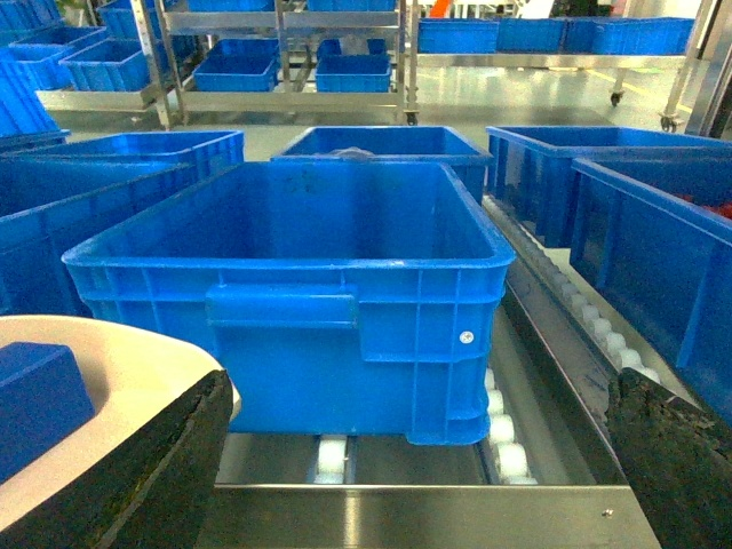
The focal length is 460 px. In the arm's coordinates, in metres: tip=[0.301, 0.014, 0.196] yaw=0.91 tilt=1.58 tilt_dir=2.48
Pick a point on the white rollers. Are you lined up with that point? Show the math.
White rollers: pixel (502, 456)
Spot straight below the gripper: below the image
Offset right in the image ≈ 0.093 m
Offset up in the image ≈ 0.181 m
Image right, in the arm's axes = (cos(yaw), sin(yaw)) = (cos(0.91), sin(0.91)) = (0.614, 0.790)
Image up, in the arm's axes = (-sin(yaw), cos(yaw)) = (-0.790, 0.614)
Move = offset right × image right + offset up × image up = 0.093 × (0.614, 0.790) + 0.181 × (-0.790, 0.614) = (-0.086, 0.185) m
Goal = tip + move = (0.301, 0.014) + (-0.086, 0.185) = (0.215, 0.199) m
Distance to move = √((-0.086)² + 0.185²) = 0.204 m
Lined up (within 0.02 m)? 0.204 ≥ 0.02, so no
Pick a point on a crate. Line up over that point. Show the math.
Crate: pixel (297, 297)
Spot straight below the gripper: below the image
Offset right in the image ≈ -0.063 m
Offset up in the image ≈ 0.184 m
Image right, in the arm's axes = (cos(yaw), sin(yaw)) = (cos(0.91), sin(0.91)) = (0.614, 0.790)
Image up, in the arm's axes = (-sin(yaw), cos(yaw)) = (-0.790, 0.614)
Move = offset right × image right + offset up × image up = -0.063 × (0.614, 0.790) + 0.184 × (-0.790, 0.614) = (-0.184, 0.063) m
Goal = tip + move = (0.301, 0.014) + (-0.184, 0.063) = (0.117, 0.077) m
Distance to move = √((-0.184)² + 0.063²) = 0.194 m
Lined up before moving (within 0.02 m)? 0.194 ≥ 0.02, so no
